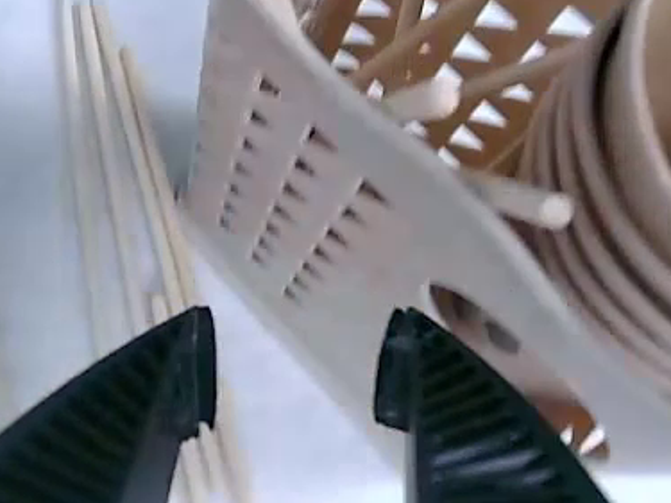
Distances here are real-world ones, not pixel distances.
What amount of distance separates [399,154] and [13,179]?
0.186 m

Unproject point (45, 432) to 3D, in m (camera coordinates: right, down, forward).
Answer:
(-0.036, 0.022, 0.099)

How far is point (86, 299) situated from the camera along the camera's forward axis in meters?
0.274

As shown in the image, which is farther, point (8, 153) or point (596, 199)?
point (8, 153)

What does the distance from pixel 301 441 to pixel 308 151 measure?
13.6 cm

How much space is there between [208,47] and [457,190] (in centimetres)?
7.1

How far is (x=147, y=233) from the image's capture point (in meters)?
0.285

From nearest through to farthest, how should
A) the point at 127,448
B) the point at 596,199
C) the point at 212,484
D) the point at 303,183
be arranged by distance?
1. the point at 127,448
2. the point at 596,199
3. the point at 303,183
4. the point at 212,484

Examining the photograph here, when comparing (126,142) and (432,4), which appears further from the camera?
(126,142)

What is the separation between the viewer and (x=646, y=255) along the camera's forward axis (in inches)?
5.01

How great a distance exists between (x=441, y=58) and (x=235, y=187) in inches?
2.69

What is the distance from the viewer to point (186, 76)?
0.308m

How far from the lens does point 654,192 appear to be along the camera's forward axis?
0.121 m

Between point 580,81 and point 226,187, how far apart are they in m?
0.123

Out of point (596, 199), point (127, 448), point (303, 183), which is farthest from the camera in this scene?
point (303, 183)

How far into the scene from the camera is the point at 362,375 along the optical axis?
10.06 inches

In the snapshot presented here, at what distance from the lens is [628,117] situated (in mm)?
120

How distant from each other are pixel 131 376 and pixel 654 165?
0.080 meters

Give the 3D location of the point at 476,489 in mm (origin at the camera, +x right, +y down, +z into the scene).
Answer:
(15, 26, 92)

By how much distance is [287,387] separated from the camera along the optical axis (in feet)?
0.924

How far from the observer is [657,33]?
0.141m

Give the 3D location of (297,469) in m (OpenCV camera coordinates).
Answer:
(-0.013, 0.073, 0.274)

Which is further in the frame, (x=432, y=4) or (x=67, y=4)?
(x=67, y=4)
